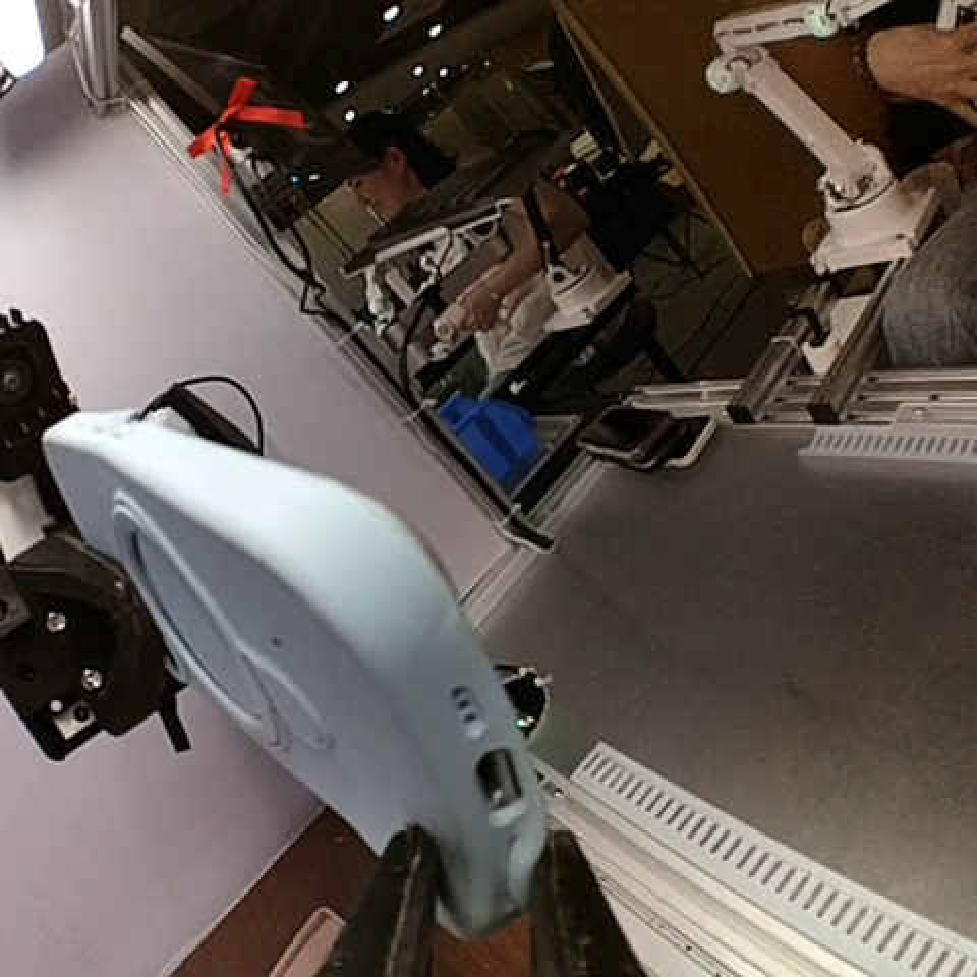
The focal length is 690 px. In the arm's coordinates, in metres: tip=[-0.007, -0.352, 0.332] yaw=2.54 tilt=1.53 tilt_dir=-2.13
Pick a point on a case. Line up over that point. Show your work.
Case: at (275, 591)
Spot straight below the gripper: (482, 864)
Offset right in the image ≈ 0.013 m (measured in the arm's xy plane; from this camera angle, the point appears left of the landing spot)
Offset up in the image ≈ 0.004 m
Image right, in the arm's axes = (cos(yaw), sin(yaw)) = (cos(2.54), sin(2.54)) = (-0.824, 0.566)
Image up, in the arm's axes = (-sin(yaw), cos(yaw)) = (-0.566, -0.824)
Move = offset right × image right + offset up × image up = 0.013 × (-0.824, 0.566) + 0.004 × (-0.566, -0.824) = (-0.013, 0.004) m
Goal = tip + move = (-0.007, -0.352) + (-0.013, 0.004) = (-0.020, -0.348) m
Distance to move = √((-0.013)² + 0.004²) = 0.014 m
Lined up to begin with (within 0.02 m)? 0.014 < 0.02, so yes
